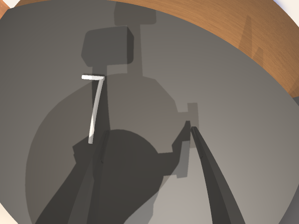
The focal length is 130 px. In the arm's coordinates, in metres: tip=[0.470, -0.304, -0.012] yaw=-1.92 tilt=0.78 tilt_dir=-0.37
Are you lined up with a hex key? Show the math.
Hex key: at (95, 103)
Where the gripper would land, going straight down: (150, 130)
Error right in the picture ≈ -0.060 m
Error up in the picture ≈ 0.030 m
Picture right, in the arm's axes = (cos(yaw), sin(yaw)) = (cos(-1.92), sin(-1.92)) = (-0.342, -0.940)
Picture up, in the arm's axes = (-sin(yaw), cos(yaw)) = (0.940, -0.342)
Move = error right * picture right + error up * picture up = -0.060 * (-0.342, -0.940) + 0.030 * (0.940, -0.342) = (0.049, 0.046) m
Target = tip + move = (0.470, -0.304) + (0.049, 0.046) = (0.519, -0.258) m
Distance to move = sqrt(0.049^2 + 0.046^2) = 0.067 m
Lined up (within 0.02 m)? 0.067 >= 0.02, so no
